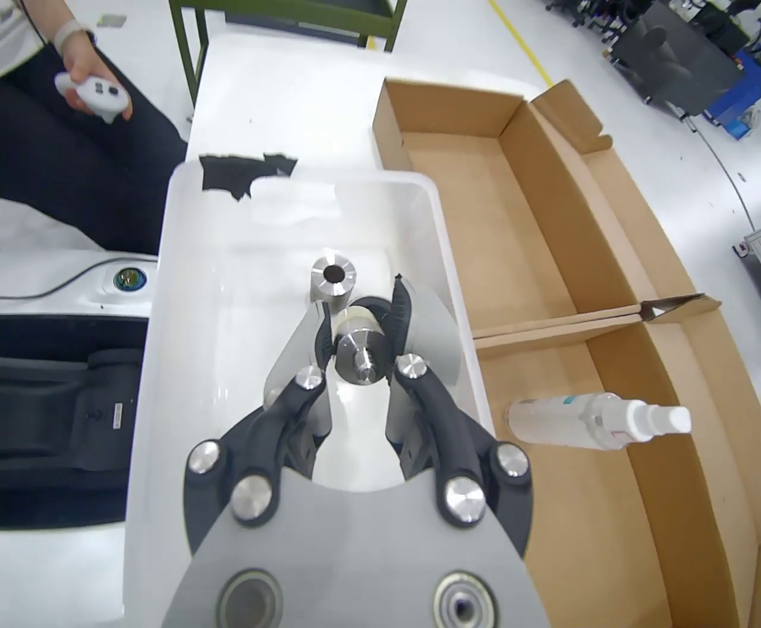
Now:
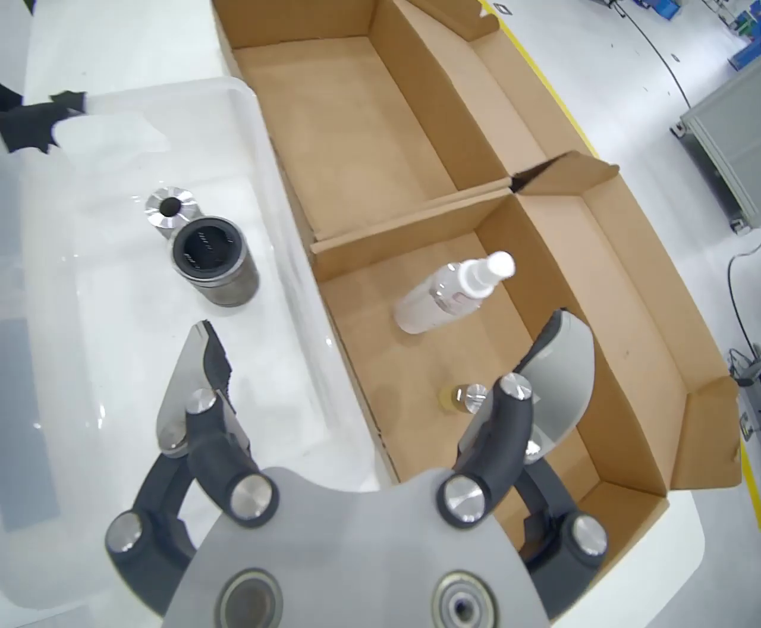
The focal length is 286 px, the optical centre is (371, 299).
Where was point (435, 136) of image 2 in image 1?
[555, 242]
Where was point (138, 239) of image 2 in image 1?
[283, 290]
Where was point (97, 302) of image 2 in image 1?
[233, 343]
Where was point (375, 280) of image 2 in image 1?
[489, 375]
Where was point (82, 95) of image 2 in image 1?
[294, 162]
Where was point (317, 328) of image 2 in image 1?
hidden
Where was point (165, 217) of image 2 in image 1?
[328, 283]
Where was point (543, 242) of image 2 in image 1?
[667, 375]
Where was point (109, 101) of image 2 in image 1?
[312, 172]
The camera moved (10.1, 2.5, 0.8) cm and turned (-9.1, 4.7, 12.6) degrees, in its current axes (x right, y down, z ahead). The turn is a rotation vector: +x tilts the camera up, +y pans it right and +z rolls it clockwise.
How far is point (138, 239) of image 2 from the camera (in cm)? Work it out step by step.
In image 1: (283, 290)
Lens distortion: small
With the camera's turn undone = (283, 290) rotated by (9.1, -4.7, -12.6) degrees = (251, 266)
Disparity in x = 251 - 138 = 113 px
Pixels from centre = 251 - 371 = -120 px
Depth = (focal length · move right - pixels from centre · move ahead) / disparity = (286 · 10.1 - (-120) · 0.8) / 113 = (2888.6 - (-96)) / 113 = 2984.6 / 113 = 26.4 cm
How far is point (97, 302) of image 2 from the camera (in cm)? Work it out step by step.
In image 1: (233, 343)
Lens distortion: too large to triangulate
Depth ≈ 23.5 cm
